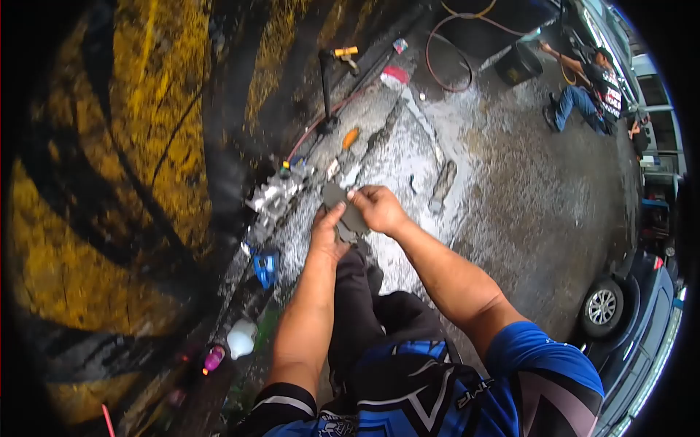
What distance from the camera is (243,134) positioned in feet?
1.691

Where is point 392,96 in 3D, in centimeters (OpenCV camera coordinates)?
(23.6, -76.6, 112.5)

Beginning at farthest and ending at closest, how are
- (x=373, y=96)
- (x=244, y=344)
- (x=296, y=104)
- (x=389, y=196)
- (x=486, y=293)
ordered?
(x=373, y=96) → (x=244, y=344) → (x=296, y=104) → (x=389, y=196) → (x=486, y=293)

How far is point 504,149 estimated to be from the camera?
123.2cm

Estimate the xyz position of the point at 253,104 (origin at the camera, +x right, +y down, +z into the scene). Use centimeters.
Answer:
(-24.6, -31.0, 46.1)

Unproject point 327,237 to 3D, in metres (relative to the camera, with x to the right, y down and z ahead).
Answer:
(-0.044, 0.016, 0.415)

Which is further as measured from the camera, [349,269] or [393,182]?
[393,182]

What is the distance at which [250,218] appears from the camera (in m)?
1.042

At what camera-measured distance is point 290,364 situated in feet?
1.026

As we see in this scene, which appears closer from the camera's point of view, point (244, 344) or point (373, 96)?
point (244, 344)

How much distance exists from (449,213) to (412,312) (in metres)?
0.762

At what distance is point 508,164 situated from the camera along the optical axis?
1.245 metres

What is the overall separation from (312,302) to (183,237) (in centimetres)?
38.8

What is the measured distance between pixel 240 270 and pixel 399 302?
0.836 meters

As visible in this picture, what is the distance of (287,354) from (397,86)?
137.9 cm

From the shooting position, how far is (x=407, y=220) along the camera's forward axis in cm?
37.8

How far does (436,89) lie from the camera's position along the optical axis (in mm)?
1144

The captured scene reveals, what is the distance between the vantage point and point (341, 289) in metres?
0.731

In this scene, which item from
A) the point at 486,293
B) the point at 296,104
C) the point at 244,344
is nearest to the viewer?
the point at 486,293

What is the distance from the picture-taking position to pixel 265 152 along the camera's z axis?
30.70 inches

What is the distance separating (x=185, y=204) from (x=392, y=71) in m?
1.299

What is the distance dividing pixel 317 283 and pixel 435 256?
217 mm

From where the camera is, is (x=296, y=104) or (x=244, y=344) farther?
(x=244, y=344)
